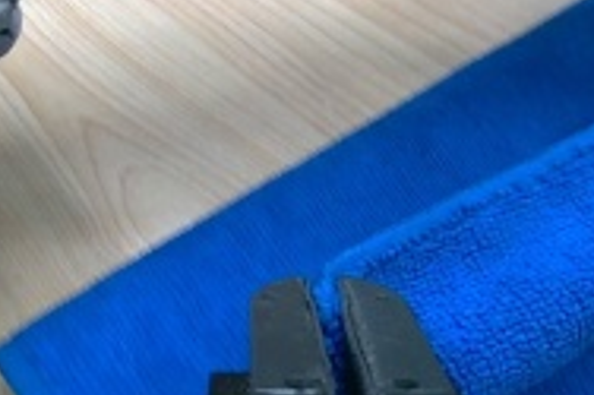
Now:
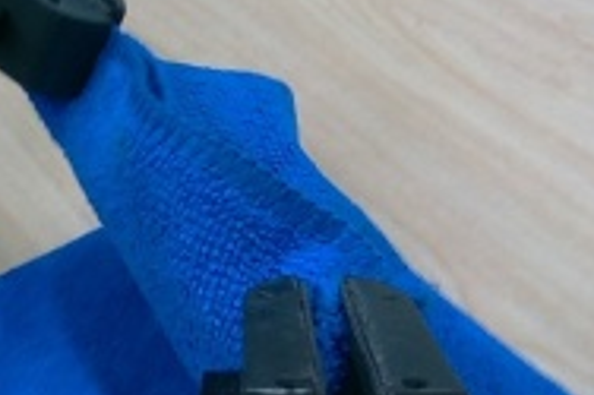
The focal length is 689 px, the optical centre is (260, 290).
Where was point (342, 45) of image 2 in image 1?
out of view
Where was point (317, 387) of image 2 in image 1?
on the gripper
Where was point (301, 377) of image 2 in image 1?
on the gripper
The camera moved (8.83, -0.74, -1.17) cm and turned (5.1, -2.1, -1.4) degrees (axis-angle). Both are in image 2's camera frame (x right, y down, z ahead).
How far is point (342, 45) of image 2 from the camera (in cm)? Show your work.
Match in image 1: out of view, so can't triangulate
Depth by eye ≈ 30.1 cm
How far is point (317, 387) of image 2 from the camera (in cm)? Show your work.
Match in image 1: it moves with the camera, so can't triangulate
Depth by eye ≈ 7.5 cm
